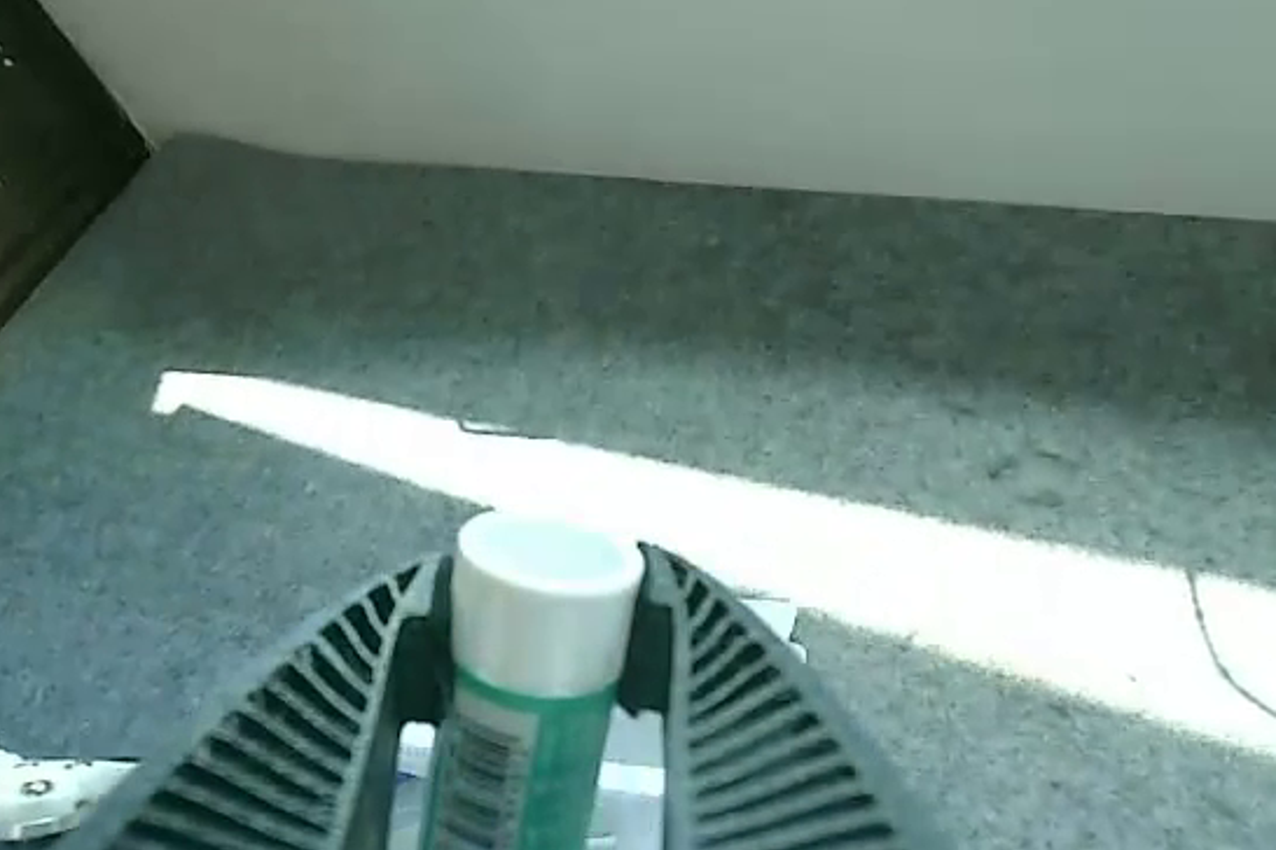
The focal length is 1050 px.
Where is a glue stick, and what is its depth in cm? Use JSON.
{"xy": [541, 587], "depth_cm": 11.4}
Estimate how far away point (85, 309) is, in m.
0.67
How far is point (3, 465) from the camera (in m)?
0.59
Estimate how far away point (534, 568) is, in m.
0.12
